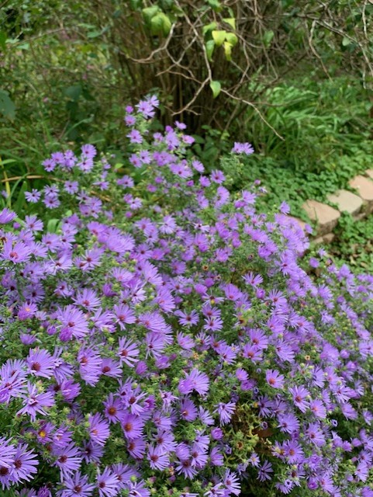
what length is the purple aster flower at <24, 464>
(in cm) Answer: 3.3 centimeters.
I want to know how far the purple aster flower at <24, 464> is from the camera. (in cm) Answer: It's 72.5 centimeters away.
